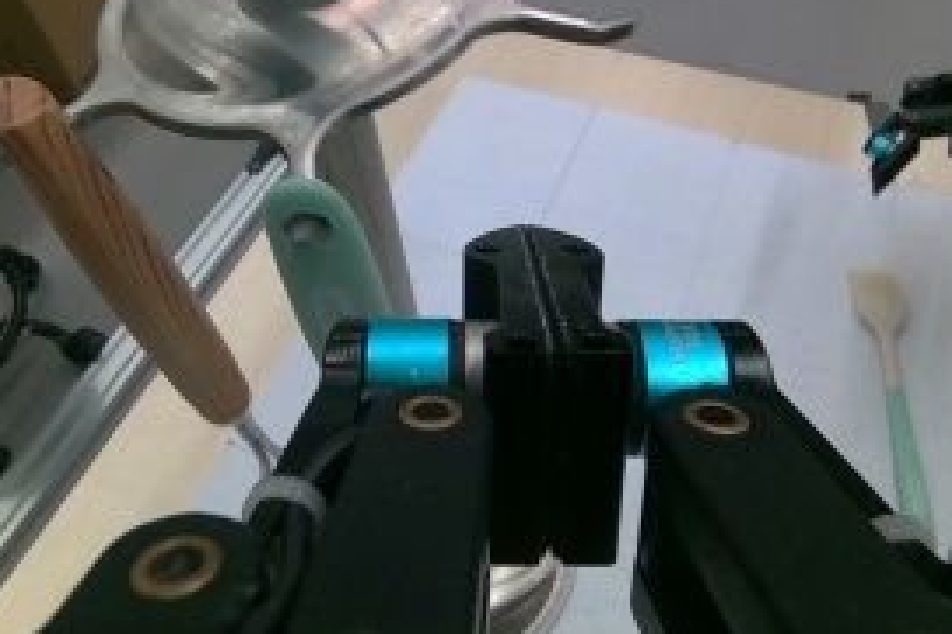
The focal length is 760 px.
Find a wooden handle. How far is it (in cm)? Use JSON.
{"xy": [110, 236], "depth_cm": 15.1}
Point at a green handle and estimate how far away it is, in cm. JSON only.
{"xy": [313, 229], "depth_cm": 12.6}
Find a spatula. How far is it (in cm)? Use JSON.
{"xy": [880, 306], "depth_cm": 53.4}
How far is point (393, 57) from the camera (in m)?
0.136
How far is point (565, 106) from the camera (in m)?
0.682
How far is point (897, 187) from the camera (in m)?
0.603
